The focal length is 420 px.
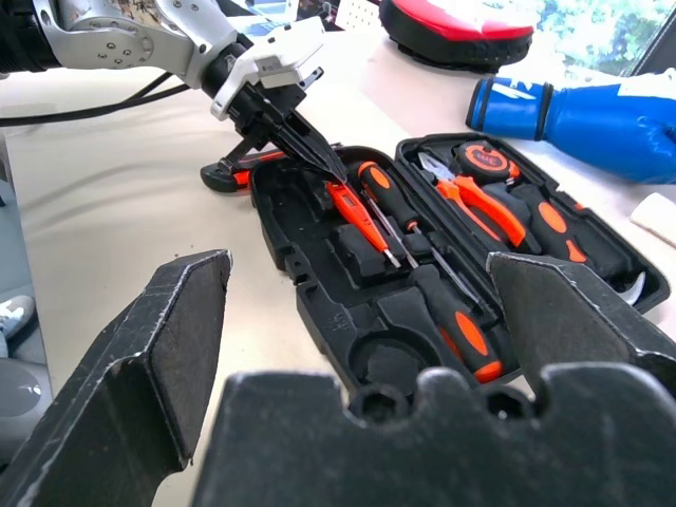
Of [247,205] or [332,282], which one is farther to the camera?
[247,205]

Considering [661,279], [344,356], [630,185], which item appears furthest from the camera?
[630,185]

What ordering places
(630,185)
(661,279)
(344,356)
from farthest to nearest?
(630,185)
(661,279)
(344,356)

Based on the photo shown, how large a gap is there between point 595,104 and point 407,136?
19.4 centimetres

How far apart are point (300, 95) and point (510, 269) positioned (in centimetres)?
25.9

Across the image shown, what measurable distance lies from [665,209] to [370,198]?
11.02 inches

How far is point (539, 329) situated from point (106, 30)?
31.4cm

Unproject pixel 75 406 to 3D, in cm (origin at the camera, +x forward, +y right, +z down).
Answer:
(5.3, -3.3, 2.0)

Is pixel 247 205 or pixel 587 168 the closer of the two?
pixel 247 205

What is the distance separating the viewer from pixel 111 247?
298 mm

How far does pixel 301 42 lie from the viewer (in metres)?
0.276

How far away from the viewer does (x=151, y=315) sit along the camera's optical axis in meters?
0.065

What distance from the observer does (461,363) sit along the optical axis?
0.813 feet

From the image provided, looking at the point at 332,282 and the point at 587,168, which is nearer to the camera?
the point at 332,282

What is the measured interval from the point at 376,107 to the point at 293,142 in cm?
20.3

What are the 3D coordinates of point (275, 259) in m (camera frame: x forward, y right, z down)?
(0.300, -0.040, 0.006)

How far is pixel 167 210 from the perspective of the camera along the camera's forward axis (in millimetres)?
332

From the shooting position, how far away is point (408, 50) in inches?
25.42

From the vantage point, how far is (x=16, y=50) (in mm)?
271

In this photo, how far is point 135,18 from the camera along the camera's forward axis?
0.276 metres

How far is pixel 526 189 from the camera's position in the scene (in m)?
0.384

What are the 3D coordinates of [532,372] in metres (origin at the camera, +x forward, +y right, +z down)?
(0.082, 0.040, 0.024)
